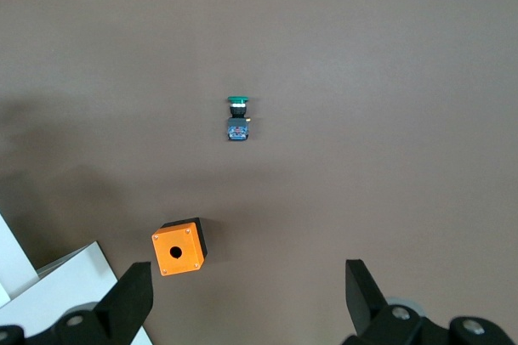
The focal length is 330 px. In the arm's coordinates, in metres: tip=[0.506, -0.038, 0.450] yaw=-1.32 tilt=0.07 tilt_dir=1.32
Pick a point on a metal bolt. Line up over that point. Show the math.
Metal bolt: pixel (471, 325)
Where the gripper would land: (277, 157)
Gap right in the image ≈ 0.073 m
Gap up in the image ≈ 0.012 m, after correcting for the viewing angle (in raw pixels, the point is below the landing spot)
Image right, in the arm's axes = (cos(yaw), sin(yaw)) = (cos(-1.32), sin(-1.32)) = (0.248, -0.969)
Image up, in the arm's axes = (-sin(yaw), cos(yaw)) = (0.969, 0.248)
Move = gap right × image right + gap up × image up = 0.073 × (0.248, -0.969) + 0.012 × (0.969, 0.248) = (0.030, -0.068) m
New position = tip + move = (0.506, -0.038) + (0.030, -0.068) = (0.536, -0.106) m
Distance to move = √(0.030² + (-0.068)²) = 0.074 m
Already lined up (within 0.02 m)? 0.074 ≥ 0.02, so no
